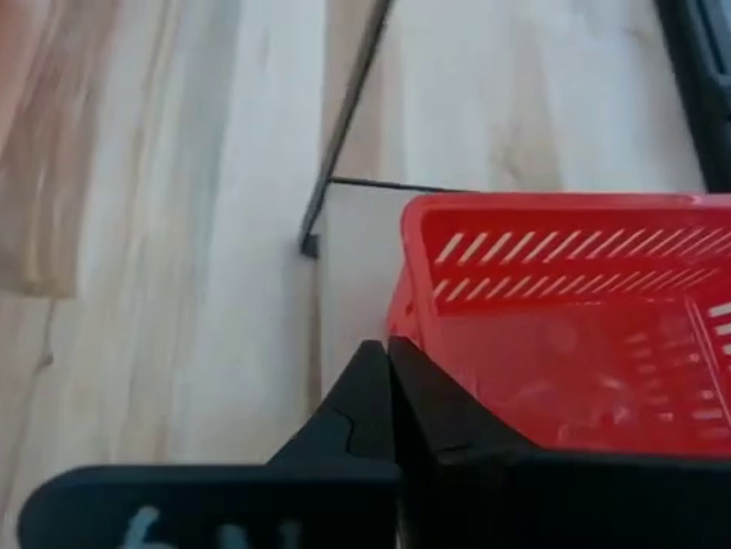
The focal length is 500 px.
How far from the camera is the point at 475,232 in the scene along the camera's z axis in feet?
0.436

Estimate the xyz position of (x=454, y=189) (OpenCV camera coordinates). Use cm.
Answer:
(4.3, -4.2, 24.7)

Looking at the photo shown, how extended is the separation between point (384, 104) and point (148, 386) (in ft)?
0.571

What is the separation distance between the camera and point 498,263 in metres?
0.150

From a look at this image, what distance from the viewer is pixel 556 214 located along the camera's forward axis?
132 mm

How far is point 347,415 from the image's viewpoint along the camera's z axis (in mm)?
69

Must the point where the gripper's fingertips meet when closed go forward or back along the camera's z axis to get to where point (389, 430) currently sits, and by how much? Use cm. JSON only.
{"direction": "back", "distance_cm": 4.3}

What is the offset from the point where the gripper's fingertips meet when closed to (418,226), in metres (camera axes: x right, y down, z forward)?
(0.010, -0.031, 0.010)

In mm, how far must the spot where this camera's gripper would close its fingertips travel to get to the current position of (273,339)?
95

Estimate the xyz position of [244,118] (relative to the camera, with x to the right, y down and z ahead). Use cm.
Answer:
(-5.7, -7.4, 22.9)

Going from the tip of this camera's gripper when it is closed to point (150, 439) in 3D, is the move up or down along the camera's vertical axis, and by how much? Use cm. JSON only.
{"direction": "down", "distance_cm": 4.0}

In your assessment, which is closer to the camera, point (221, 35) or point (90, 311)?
point (90, 311)

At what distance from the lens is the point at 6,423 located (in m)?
0.159

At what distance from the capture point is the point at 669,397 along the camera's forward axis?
7.57 inches

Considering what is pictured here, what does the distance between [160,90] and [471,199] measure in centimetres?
17.0

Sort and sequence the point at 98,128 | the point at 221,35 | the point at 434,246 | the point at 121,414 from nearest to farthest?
the point at 434,246 → the point at 121,414 → the point at 98,128 → the point at 221,35

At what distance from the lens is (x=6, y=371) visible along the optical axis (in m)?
0.165

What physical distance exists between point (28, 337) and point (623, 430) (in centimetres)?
22.0

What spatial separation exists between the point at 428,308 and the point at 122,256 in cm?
13.6

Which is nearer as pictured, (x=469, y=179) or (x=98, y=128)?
(x=98, y=128)

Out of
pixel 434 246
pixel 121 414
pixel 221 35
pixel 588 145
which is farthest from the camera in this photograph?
pixel 588 145

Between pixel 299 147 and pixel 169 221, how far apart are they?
7.0 centimetres

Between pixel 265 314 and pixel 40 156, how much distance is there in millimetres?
116

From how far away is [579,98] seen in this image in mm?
293

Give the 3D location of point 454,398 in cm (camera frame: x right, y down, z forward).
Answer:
(1.3, 1.9, 7.7)

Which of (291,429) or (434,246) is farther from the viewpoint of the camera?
(291,429)

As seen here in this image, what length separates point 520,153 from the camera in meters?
0.266
